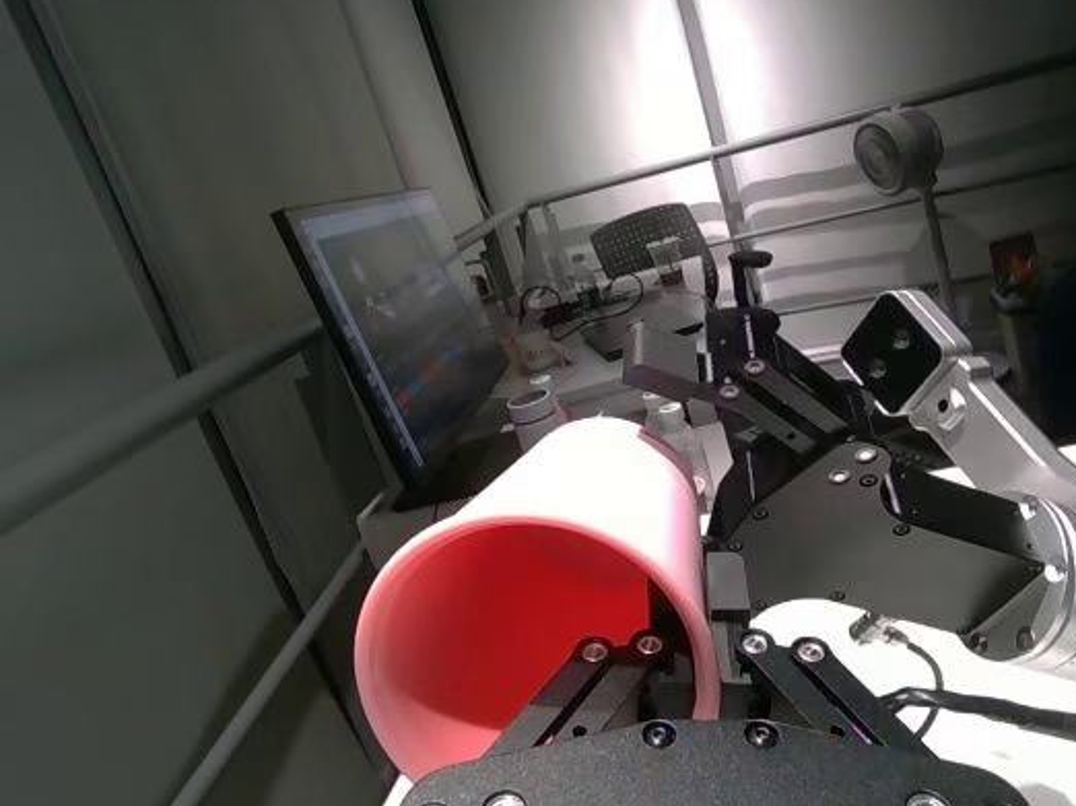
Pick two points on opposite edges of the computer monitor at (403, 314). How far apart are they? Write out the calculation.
True span ≈ 35.2 cm
Edges: (350, 202), (459, 431)
Span in pixels = √((459 - 350)² + (431 - 202)²) = 254 px
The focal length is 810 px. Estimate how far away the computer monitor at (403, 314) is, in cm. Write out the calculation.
Depth = focal length · true span / span in pixels = 810 · 35.2 / 254 = 112.3 cm
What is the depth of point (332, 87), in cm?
207.5
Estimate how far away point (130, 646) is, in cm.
99.9
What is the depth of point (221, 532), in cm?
121.8
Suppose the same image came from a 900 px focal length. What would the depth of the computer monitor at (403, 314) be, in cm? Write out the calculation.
Depth = focal length · true span / span in pixels = 900 · 35.2 / 254 = 124.7 cm
